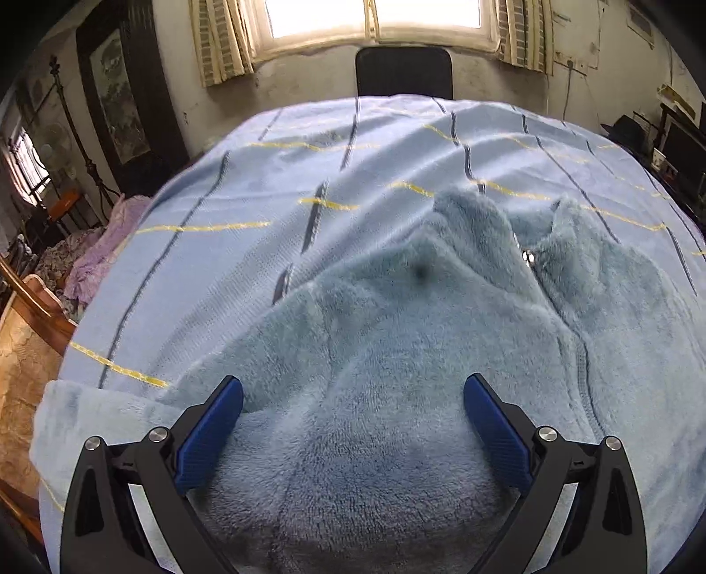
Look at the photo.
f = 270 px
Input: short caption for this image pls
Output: Gripper over a blue fleece jacket
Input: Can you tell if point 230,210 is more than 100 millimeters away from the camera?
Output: yes
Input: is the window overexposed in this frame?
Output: Yes, the window panes are blown out to nearly pure white.
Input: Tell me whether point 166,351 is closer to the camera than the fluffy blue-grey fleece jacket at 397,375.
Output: no
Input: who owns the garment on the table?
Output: Can't tell from a photo.
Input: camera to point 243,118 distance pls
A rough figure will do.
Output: Somewhere near 1066 millimeters.
